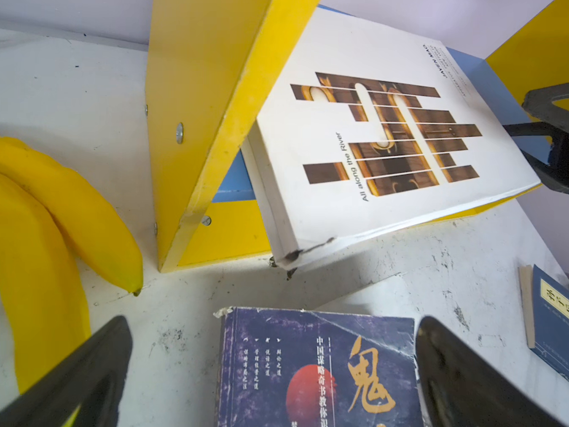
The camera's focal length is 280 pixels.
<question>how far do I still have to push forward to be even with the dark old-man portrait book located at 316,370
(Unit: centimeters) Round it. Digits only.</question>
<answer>6</answer>
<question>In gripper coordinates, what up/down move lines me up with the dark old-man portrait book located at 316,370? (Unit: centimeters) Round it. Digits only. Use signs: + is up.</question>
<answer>-12</answer>
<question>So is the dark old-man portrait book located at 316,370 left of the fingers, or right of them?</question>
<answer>right</answer>
